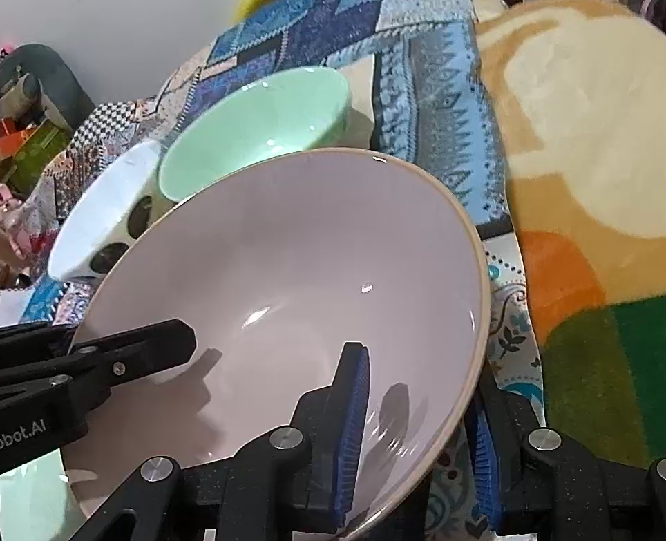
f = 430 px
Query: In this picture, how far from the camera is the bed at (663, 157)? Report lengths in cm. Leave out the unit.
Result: 14.5
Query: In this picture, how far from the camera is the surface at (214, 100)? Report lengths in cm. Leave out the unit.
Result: 65.9
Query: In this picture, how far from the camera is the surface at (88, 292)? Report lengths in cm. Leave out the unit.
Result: 35.3
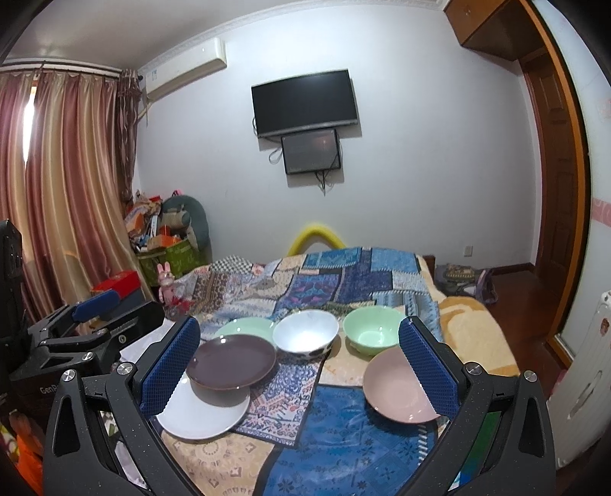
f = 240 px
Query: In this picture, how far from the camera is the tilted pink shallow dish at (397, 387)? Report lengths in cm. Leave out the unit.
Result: 31.9
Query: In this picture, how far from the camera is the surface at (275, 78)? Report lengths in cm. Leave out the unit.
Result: 137.4
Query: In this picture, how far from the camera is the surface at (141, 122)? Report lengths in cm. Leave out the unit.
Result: 164.7
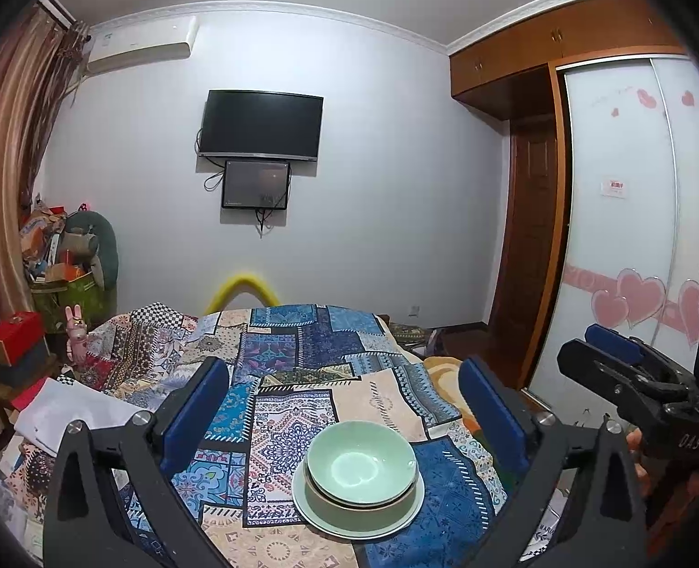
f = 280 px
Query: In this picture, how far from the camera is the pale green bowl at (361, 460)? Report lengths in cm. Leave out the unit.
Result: 34.3
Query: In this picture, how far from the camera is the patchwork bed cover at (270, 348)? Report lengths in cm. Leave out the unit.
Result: 85.3
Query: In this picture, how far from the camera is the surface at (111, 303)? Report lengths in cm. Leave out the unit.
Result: 128.8
